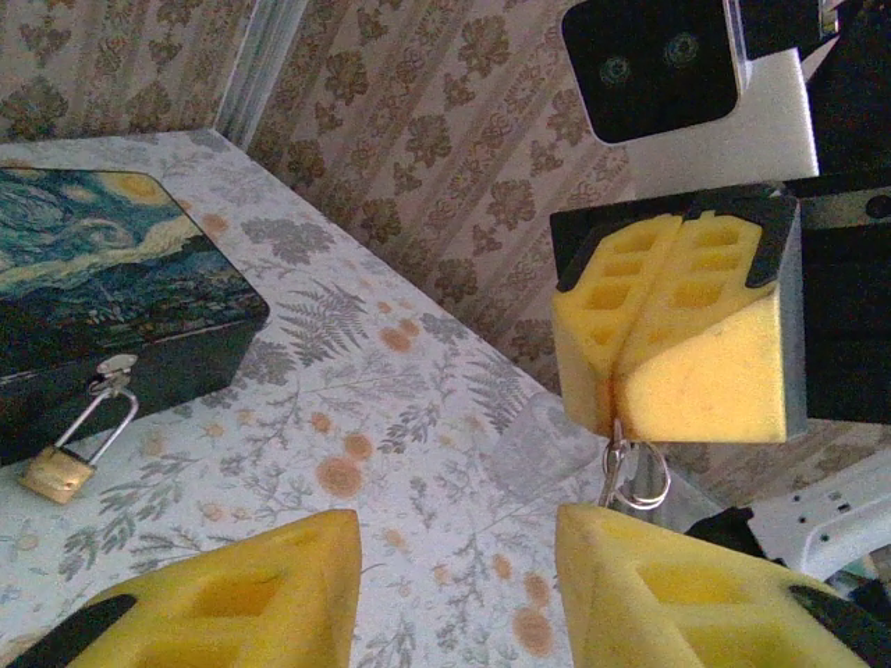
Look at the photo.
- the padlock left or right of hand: left
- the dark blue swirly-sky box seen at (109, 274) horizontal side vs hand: left
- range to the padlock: 12 inches
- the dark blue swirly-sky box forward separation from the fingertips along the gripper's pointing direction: 10 inches
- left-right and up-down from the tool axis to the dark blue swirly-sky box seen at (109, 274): 9 inches left; 2 inches down
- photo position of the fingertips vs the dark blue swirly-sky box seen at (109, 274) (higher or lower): lower
